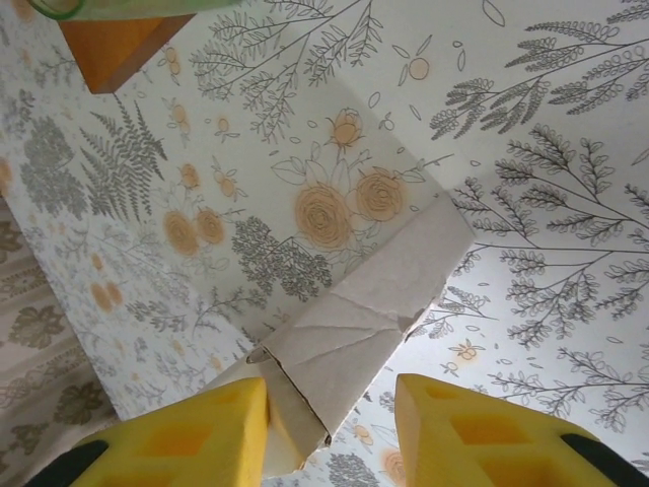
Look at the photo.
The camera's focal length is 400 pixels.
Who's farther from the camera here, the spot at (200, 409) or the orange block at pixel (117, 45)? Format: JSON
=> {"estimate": "orange block at pixel (117, 45)"}
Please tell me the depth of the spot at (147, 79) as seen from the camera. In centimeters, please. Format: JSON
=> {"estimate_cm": 27.7}
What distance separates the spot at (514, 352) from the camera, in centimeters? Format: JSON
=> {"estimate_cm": 20.1}
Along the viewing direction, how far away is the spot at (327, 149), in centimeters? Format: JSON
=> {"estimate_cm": 21.7}
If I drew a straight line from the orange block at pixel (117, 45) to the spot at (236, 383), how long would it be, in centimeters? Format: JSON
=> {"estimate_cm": 26.0}
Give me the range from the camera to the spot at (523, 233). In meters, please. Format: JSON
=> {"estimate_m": 0.177}
